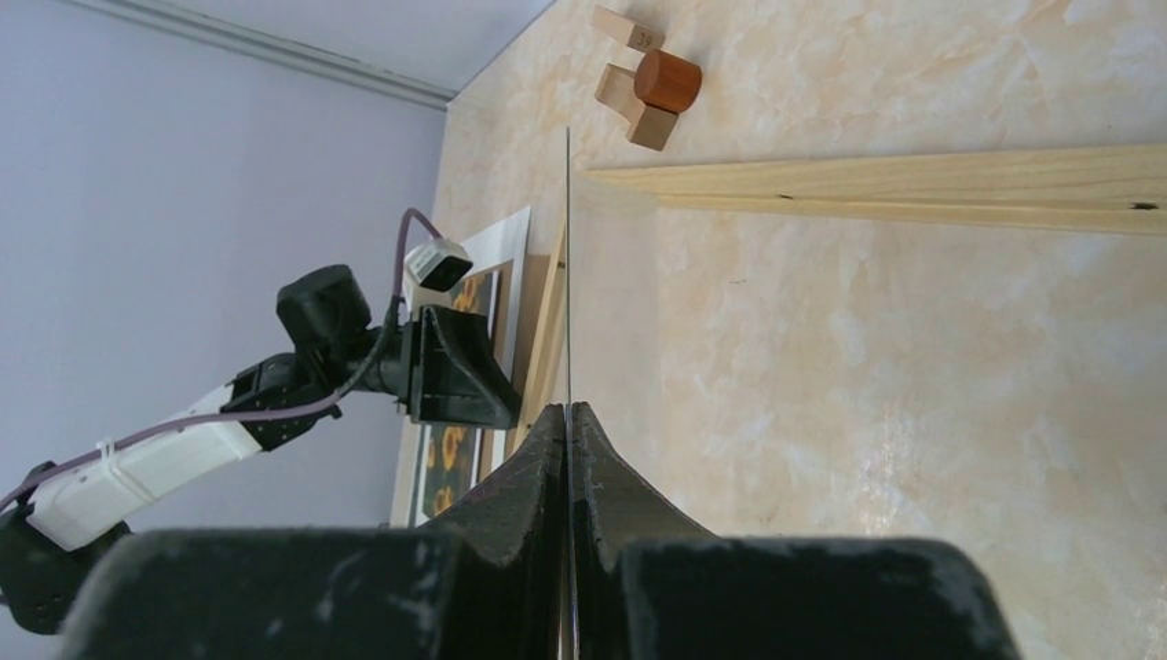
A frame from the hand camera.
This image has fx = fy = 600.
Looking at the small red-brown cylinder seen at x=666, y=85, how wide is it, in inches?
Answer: Best guess: 1.5 in.
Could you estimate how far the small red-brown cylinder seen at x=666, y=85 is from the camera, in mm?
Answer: 346 mm, roughly.
